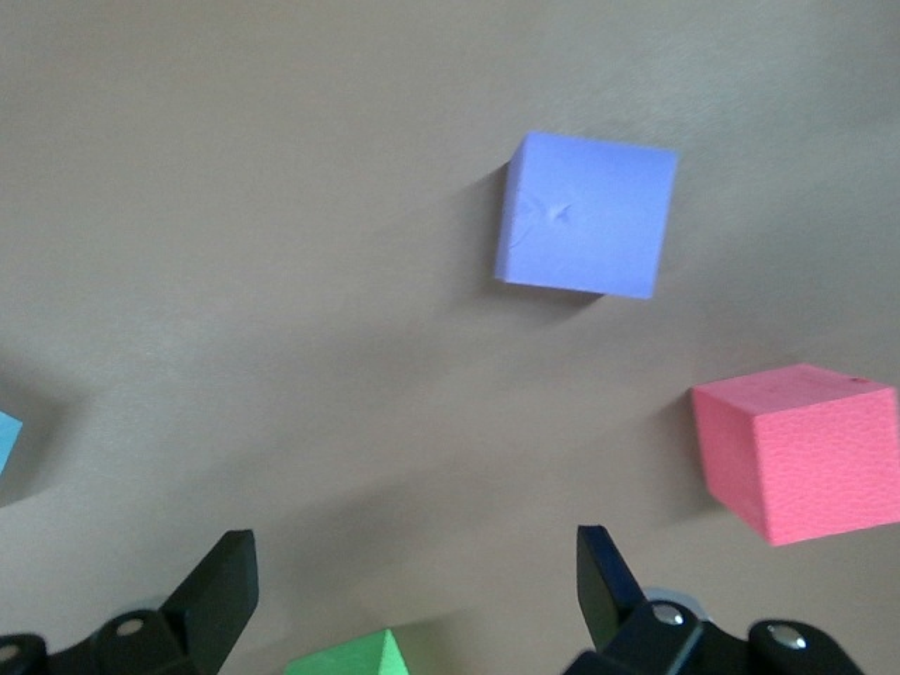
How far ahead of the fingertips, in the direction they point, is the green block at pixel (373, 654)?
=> 4.3 inches
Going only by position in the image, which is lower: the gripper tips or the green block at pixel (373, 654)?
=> the green block at pixel (373, 654)
